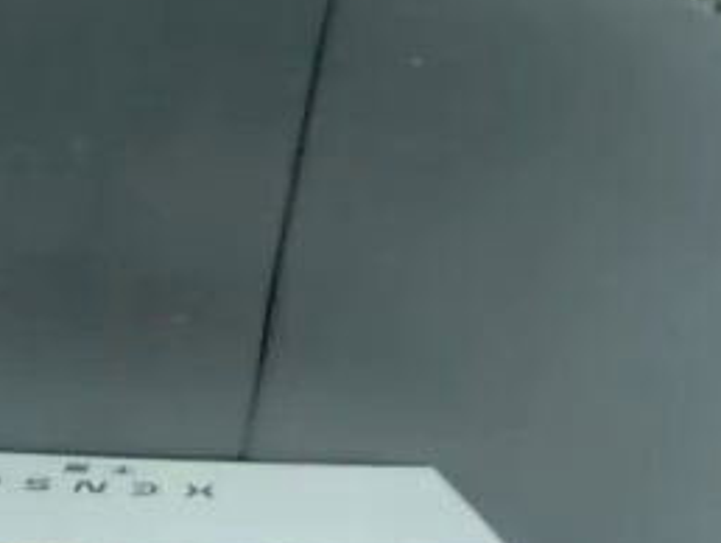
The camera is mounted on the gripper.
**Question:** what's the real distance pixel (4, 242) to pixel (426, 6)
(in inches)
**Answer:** 10.2

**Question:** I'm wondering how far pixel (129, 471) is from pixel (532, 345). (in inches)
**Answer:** 9.3

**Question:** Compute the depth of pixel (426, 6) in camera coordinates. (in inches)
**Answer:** 12.3

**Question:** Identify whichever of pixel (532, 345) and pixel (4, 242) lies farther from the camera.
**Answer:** pixel (532, 345)

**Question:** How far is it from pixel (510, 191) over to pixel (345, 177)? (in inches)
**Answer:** 3.7

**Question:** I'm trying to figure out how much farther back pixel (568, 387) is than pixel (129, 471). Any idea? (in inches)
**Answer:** 3.1

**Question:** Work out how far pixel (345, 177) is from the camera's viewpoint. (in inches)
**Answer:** 12.0

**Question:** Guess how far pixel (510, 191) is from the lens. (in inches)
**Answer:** 13.0

